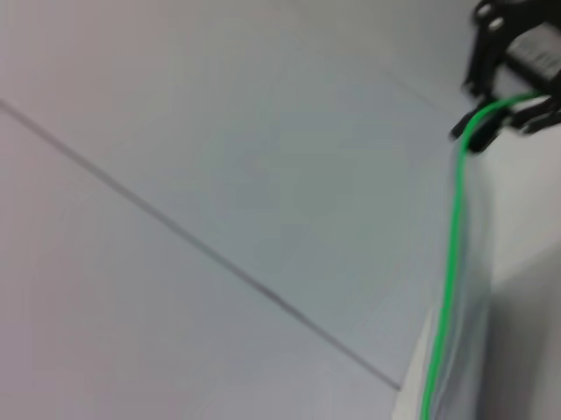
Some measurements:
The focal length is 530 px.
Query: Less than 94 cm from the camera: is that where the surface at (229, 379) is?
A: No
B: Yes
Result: B
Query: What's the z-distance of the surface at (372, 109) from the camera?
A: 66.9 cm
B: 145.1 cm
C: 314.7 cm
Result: A
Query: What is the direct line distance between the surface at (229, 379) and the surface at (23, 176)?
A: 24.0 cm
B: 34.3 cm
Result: A
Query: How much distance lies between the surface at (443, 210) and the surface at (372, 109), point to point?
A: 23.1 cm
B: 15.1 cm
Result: B
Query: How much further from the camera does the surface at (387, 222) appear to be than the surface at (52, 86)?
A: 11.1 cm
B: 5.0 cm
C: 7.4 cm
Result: A
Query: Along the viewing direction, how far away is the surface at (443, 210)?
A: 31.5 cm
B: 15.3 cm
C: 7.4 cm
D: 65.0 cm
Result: D
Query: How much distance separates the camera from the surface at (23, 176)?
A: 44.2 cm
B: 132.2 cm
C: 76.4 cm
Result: A
